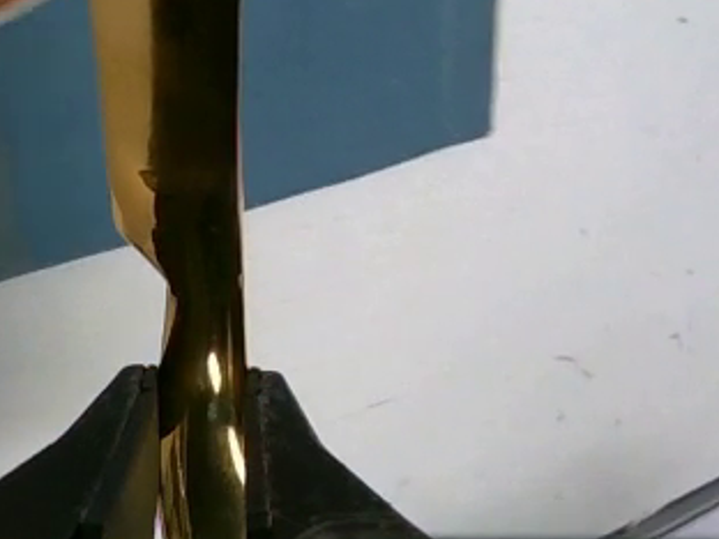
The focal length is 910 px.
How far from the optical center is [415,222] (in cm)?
35.9

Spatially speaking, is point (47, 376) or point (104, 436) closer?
point (104, 436)

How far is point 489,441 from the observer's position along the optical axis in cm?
44.8

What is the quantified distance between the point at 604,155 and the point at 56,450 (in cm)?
34.9

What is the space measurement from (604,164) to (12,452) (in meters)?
0.277

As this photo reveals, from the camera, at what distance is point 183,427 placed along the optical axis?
145 millimetres

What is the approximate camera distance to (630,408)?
512mm

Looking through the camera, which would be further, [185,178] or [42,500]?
[185,178]

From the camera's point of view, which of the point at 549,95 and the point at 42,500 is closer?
the point at 42,500

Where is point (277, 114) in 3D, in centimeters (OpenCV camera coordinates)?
(-2.7, -5.1, 29.9)

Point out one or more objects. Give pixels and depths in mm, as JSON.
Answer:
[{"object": "gold utensil", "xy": [201, 277], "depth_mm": 129}]

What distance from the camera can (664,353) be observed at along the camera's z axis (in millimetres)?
511

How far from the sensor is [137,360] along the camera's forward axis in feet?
0.998

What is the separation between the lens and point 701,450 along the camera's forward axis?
58.3cm

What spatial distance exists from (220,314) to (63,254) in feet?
0.508

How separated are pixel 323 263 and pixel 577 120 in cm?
13.1

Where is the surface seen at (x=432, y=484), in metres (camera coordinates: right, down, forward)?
(0.033, 0.102, 0.435)

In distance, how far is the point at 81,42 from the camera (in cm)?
24.8
